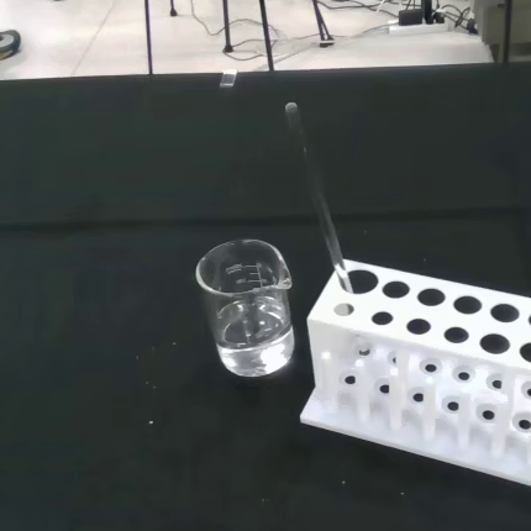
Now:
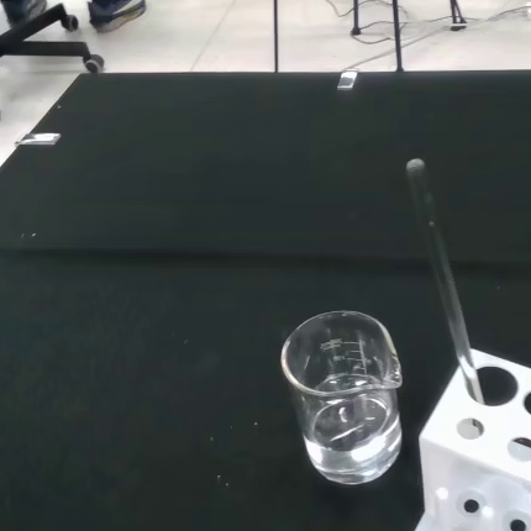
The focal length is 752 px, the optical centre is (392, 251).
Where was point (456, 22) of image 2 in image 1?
[324, 39]
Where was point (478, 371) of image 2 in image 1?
[349, 273]
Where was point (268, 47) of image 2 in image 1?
[141, 63]
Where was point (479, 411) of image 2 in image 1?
[350, 298]
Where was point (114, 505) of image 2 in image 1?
[60, 411]
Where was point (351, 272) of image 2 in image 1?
[244, 228]
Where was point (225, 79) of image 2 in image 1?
[116, 81]
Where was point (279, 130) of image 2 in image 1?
[171, 121]
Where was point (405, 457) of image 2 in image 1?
[298, 357]
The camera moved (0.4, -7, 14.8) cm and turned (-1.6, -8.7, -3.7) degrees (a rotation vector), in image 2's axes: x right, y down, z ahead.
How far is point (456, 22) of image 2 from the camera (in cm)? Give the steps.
Match in image 1: (324, 39)
Lens distortion: small
Without the rotation = (324, 39) rotated by (1.6, 8.7, 3.7) degrees = (453, 16)
Disparity in y = 16 - 22 = -6 px, too small to triangulate
Depth by eye ≈ 263.6 cm
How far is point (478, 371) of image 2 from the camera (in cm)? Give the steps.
Match in image 1: (349, 273)
Lens distortion: small
Without the rotation = (349, 273) rotated by (1.6, 8.7, 3.7) degrees = (463, 253)
Disparity in y = 253 - 371 = -118 px
Pixels from centre = 253 - 251 = 2 px
Depth = (focal length × move down - pixels from centre × move ahead) / disparity = (752 × (-7) - 2 × 14.8) / (-118) = (-5264 - 29.6) / (-118) = -5293.6 / (-118) = 44.9 cm
